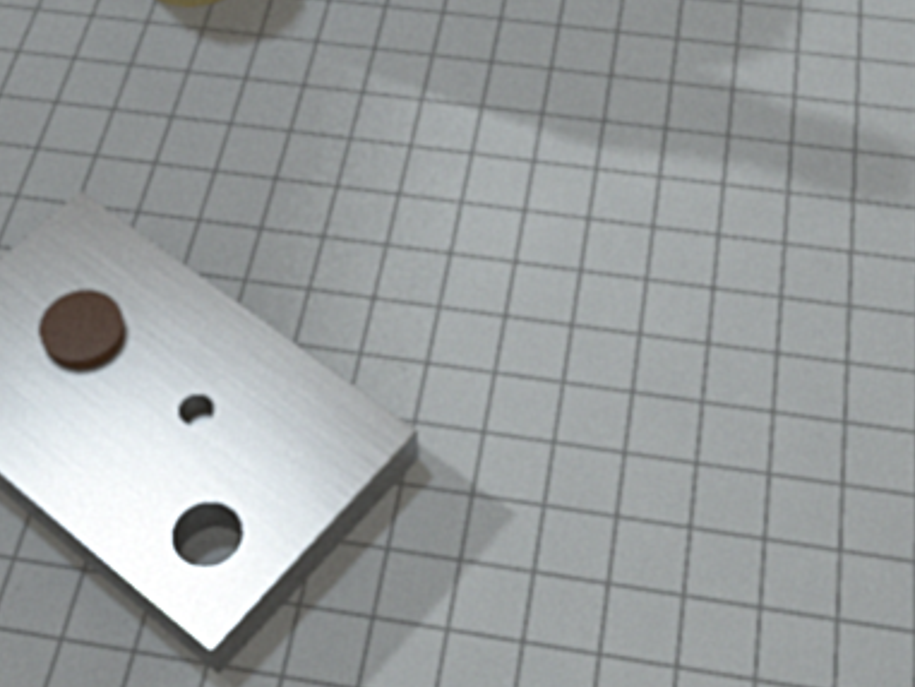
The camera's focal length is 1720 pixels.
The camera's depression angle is 57°.
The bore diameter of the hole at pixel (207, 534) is 3 cm.
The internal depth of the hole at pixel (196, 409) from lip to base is 1 cm.
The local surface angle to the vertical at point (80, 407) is 90°.
